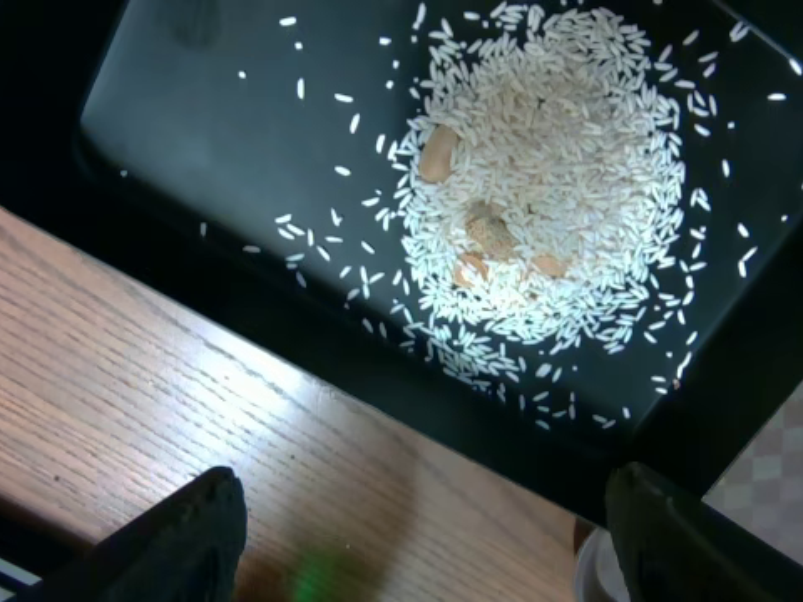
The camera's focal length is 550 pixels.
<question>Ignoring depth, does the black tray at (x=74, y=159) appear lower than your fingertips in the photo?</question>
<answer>No.</answer>
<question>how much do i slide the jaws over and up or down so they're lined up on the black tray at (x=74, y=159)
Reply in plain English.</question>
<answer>12cm left and 3cm up.</answer>
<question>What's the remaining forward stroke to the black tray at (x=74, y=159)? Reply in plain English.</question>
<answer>Roughly 12cm ahead of the tips.</answer>
